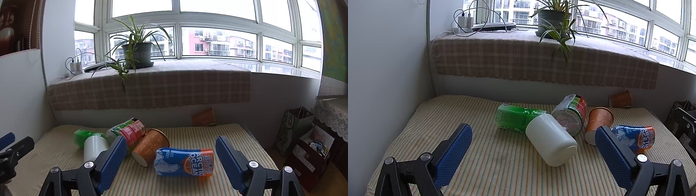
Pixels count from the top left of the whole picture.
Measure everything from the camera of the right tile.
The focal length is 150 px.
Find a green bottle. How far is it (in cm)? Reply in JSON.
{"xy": [517, 118], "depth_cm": 33.1}
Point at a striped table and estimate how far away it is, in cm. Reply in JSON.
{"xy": [495, 185], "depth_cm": 21.6}
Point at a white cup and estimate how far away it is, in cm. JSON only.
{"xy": [551, 140], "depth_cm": 25.6}
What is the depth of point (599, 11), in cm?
110.8
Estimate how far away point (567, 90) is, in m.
0.518
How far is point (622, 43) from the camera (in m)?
1.147
